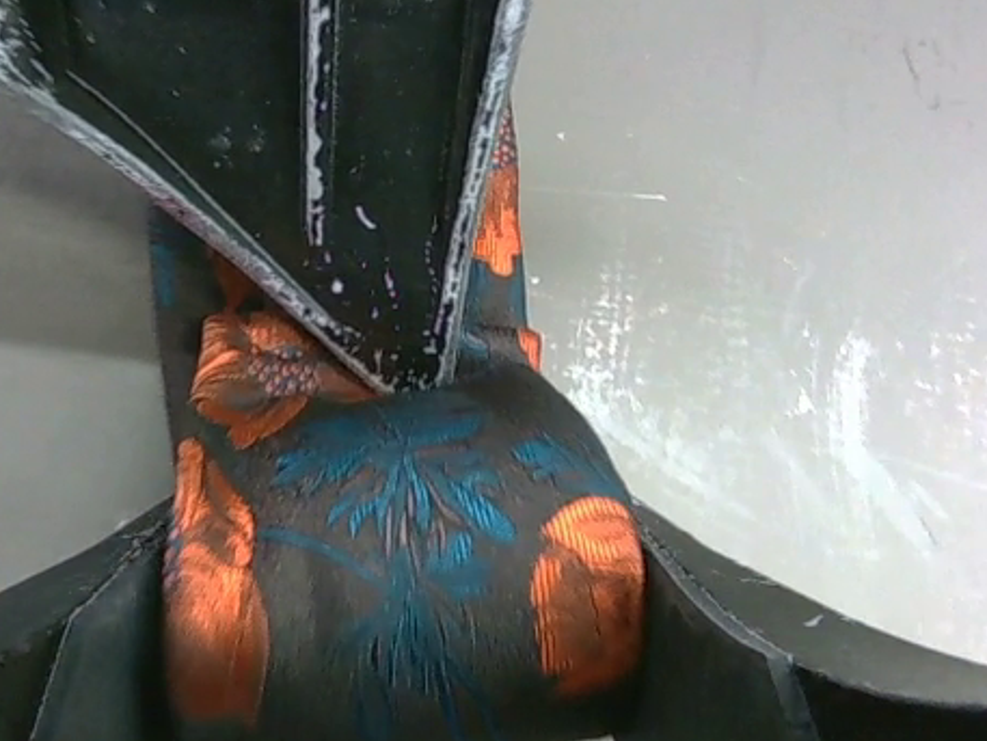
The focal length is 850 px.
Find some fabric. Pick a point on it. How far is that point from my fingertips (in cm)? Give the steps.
Where the fingertips would meet: pixel (398, 503), depth ≈ 14.9 cm
Fabric: pixel (404, 575), depth ≈ 10.5 cm
Forward = object depth - fingertip depth = 10.5 - 14.9 = -4.4 cm
Right of the fingertips ≈ 0.0 cm
Down from the fingertips ≈ 0.3 cm
Total distance = sqrt(forward^2 + right^2 + down^2) = sqrt((-4.4)^2 + 0.0^2 + 0.3^2) = 4.4 cm
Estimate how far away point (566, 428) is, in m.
0.12
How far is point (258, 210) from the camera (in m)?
0.12
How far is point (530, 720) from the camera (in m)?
0.11
